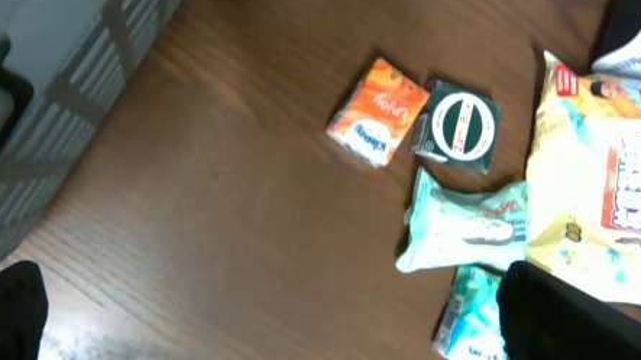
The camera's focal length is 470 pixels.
**Question:** Would a 40cm advance of the TCP along its approach vector fall short of the yellow snack bag seen at (614,174)? Write 1 for yes and 0 for no.
**Answer:** 0

**Question:** What's the horizontal offset of the yellow snack bag seen at (614,174) from the tool tip in this view?
**Answer:** 28.1cm right

